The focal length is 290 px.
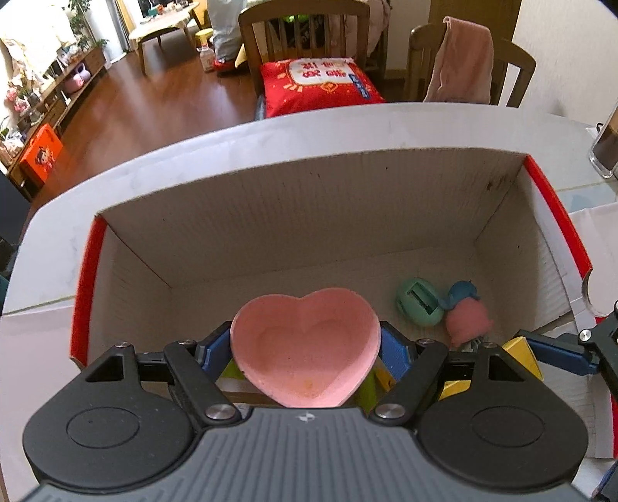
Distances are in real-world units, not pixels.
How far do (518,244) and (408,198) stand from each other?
0.091 m

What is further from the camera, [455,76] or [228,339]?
[455,76]

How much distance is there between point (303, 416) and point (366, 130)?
320mm

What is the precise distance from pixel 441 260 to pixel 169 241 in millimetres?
206

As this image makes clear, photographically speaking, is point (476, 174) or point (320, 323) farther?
point (476, 174)

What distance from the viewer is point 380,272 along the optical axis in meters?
0.220

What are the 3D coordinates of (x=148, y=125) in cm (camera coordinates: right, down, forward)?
(-109.9, -92.7, 165.9)

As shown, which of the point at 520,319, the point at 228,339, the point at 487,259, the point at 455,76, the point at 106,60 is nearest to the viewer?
the point at 228,339

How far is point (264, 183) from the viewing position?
0.149 meters

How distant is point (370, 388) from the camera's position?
0.555ft

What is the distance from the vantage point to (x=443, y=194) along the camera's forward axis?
0.558ft

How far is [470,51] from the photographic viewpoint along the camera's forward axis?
1.776ft

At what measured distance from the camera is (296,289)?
0.218 meters

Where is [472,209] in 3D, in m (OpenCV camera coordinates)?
(0.122, -0.036, 0.185)

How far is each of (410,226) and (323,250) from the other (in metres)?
0.065

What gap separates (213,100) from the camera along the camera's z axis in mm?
1717

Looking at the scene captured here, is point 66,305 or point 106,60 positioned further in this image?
point 106,60

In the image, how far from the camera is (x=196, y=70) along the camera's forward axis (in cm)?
202.2

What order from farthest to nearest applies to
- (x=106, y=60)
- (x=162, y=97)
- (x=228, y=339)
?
(x=106, y=60)
(x=162, y=97)
(x=228, y=339)

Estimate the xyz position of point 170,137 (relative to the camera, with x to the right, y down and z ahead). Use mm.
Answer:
(-838, -750, 1548)

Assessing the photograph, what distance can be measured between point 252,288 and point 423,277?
13.4 cm

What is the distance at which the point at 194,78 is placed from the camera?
1.945 meters

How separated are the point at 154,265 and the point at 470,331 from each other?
22.9 centimetres
